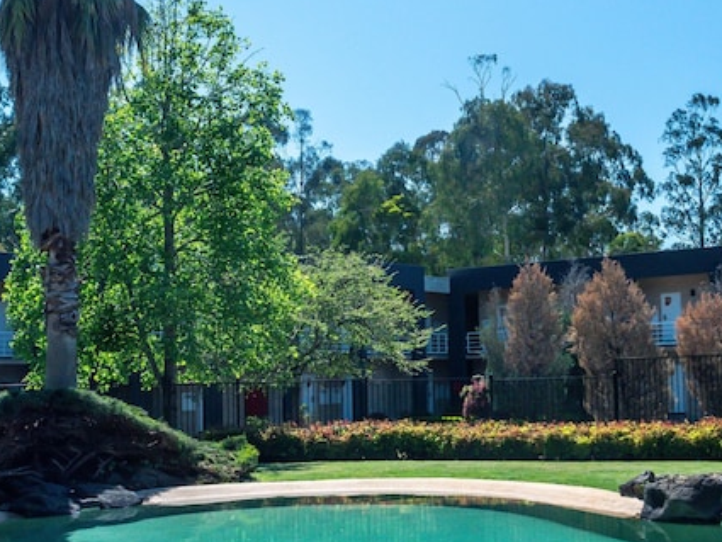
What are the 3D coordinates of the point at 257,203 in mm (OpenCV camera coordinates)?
(-2338, -1573, 25794)

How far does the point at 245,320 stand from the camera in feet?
82.2

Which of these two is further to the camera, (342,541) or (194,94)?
(194,94)

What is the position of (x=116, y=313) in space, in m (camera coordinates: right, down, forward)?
(-5.34, 0.92, 25.25)

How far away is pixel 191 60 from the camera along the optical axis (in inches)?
1032

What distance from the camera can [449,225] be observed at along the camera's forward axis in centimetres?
5257

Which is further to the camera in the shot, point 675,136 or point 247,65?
point 675,136

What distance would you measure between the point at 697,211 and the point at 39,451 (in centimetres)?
4212

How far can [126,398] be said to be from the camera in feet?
96.9

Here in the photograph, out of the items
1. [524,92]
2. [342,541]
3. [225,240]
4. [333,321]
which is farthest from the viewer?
[524,92]

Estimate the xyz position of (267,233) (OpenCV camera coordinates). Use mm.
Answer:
(-2122, -878, 26011)

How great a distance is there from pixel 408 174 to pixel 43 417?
3943 centimetres

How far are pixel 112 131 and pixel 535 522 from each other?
47.5 feet

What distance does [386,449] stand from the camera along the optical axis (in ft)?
82.9

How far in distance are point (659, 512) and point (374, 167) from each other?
45628mm

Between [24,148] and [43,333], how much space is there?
6.44 m

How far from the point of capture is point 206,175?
25.9 meters

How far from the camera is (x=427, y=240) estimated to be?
54148 millimetres

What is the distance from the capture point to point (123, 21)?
20.3 m

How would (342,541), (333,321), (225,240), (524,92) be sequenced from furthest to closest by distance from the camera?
(524,92), (333,321), (225,240), (342,541)

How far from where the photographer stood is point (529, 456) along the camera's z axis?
23288mm

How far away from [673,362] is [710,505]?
1559cm

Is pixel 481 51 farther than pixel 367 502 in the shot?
Yes
